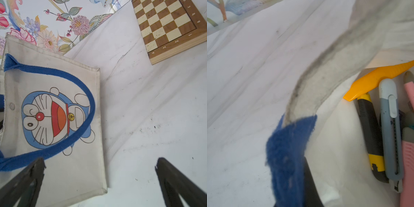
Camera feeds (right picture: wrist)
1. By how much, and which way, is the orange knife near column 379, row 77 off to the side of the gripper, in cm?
right: 13.0
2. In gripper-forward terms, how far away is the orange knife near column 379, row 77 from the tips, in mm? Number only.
127
